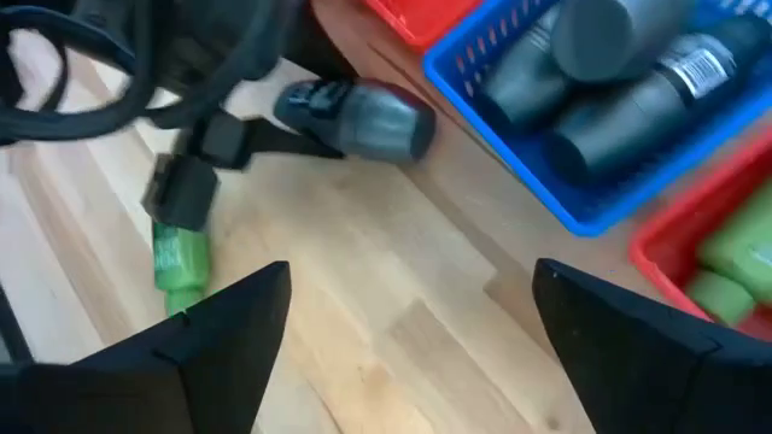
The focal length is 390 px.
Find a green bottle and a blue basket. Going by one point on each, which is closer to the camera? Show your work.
Green bottle: pixel (181, 246), depth ≈ 26.0 cm
Blue basket: pixel (591, 206), depth ≈ 17.2 cm
Depths: 17.2 < 26.0
Closer: blue basket
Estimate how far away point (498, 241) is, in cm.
22.2
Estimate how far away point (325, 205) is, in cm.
25.8
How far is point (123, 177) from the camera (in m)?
0.315
